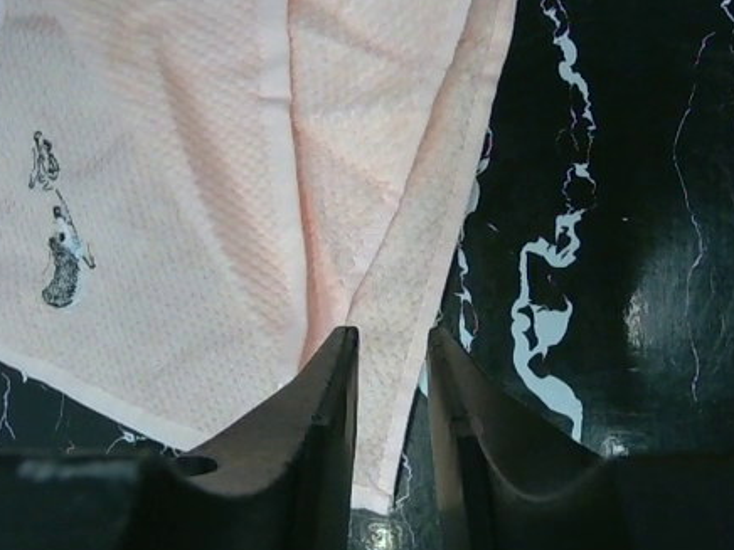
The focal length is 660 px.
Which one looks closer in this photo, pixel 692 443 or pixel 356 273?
pixel 692 443

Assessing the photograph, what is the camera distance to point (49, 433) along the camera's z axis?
341 millimetres

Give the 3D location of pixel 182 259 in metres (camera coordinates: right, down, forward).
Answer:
(-0.083, -0.007, 0.302)

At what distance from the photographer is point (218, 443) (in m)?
0.087

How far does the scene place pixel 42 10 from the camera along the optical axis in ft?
1.032

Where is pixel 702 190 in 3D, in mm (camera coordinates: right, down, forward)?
(120, -30, 228)

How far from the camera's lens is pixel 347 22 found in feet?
0.850

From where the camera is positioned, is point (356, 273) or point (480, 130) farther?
point (356, 273)

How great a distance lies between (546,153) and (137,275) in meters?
0.192

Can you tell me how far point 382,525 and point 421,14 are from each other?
210mm

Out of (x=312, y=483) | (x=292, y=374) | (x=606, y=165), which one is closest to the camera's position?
(x=312, y=483)

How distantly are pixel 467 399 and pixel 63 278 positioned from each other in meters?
0.278

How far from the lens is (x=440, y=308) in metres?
0.266

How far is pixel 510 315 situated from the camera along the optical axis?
256mm

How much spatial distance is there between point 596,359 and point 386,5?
6.27 inches

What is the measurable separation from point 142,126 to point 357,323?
13.3 centimetres

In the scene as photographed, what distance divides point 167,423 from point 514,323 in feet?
0.556

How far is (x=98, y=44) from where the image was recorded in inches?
11.71

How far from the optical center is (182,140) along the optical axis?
0.294 metres

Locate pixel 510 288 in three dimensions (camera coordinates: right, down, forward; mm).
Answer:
(56, 5, 255)

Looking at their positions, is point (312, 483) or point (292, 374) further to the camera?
point (292, 374)

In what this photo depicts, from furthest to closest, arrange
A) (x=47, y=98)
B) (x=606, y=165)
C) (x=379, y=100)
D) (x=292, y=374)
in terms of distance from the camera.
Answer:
(x=47, y=98)
(x=292, y=374)
(x=379, y=100)
(x=606, y=165)

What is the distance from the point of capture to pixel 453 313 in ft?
0.867
